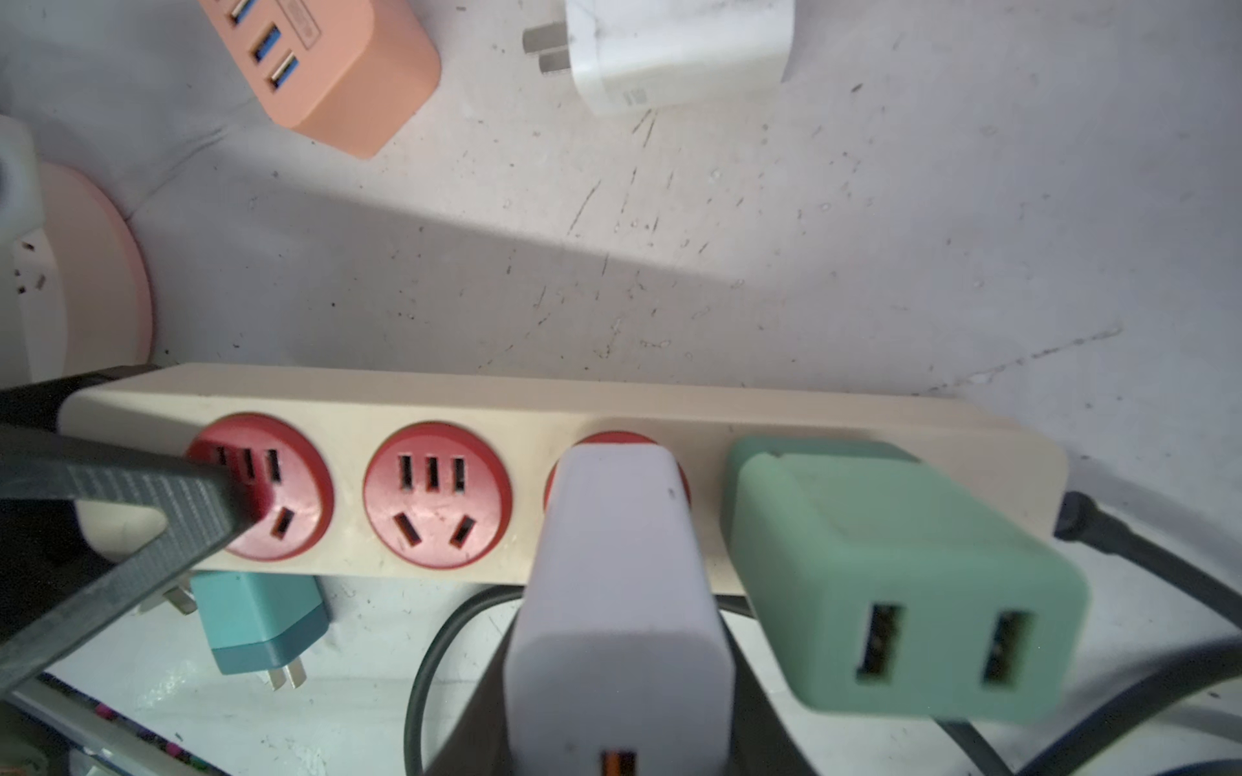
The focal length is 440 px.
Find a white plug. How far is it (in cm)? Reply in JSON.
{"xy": [618, 661], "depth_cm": 6.0}
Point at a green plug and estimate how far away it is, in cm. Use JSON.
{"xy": [851, 570], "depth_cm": 6.7}
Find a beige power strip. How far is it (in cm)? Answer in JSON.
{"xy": [347, 410], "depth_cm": 10.5}
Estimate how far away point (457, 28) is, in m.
0.150
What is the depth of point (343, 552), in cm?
11.4
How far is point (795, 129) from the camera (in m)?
0.133
